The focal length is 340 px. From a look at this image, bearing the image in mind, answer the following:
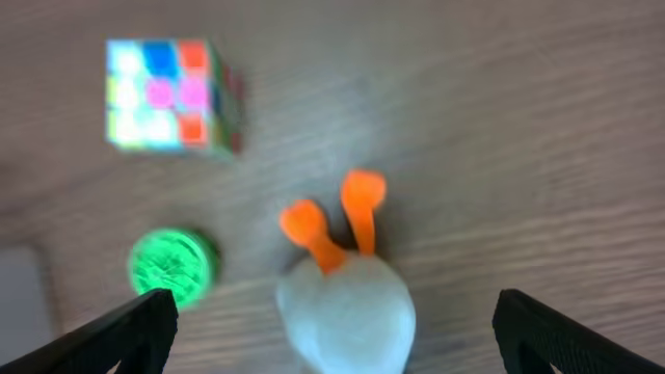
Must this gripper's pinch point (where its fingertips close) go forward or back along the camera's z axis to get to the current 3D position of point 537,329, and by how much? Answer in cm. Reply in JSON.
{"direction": "back", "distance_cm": 2.0}

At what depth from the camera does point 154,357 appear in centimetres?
8.5

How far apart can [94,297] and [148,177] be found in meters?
0.097

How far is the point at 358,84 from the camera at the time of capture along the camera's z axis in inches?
9.25

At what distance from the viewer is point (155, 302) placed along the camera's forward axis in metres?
0.086

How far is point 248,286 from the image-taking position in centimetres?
23.8

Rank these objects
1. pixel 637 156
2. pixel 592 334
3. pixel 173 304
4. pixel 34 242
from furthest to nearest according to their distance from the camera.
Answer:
pixel 34 242, pixel 637 156, pixel 173 304, pixel 592 334

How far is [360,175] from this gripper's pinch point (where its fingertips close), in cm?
12.6

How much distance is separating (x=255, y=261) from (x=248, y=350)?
64 millimetres

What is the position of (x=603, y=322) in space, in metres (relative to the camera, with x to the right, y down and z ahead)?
(0.185, 0.093, 0.226)

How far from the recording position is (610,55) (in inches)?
8.93

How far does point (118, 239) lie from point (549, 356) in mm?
263

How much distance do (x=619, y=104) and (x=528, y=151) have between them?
0.069 m

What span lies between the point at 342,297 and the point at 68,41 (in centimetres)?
26.9

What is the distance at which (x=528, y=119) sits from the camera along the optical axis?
0.229 metres

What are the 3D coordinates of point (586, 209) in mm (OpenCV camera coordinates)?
(175, 16, 227)

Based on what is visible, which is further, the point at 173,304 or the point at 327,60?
the point at 327,60

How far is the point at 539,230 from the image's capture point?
22.8cm

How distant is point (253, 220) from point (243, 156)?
0.151 ft

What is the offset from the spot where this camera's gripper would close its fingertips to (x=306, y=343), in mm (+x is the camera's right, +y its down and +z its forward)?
(-12, 45, 75)

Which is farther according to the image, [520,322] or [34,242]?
[34,242]

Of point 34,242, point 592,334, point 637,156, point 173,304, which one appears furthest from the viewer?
point 34,242

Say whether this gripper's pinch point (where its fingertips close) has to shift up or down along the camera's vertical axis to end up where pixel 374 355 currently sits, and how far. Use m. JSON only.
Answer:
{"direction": "down", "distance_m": 0.049}

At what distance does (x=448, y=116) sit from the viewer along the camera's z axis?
0.761ft

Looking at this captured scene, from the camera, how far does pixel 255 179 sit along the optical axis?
0.238 m

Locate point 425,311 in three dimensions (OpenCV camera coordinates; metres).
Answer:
(0.066, 0.087, 0.232)

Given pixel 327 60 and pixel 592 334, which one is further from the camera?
pixel 327 60
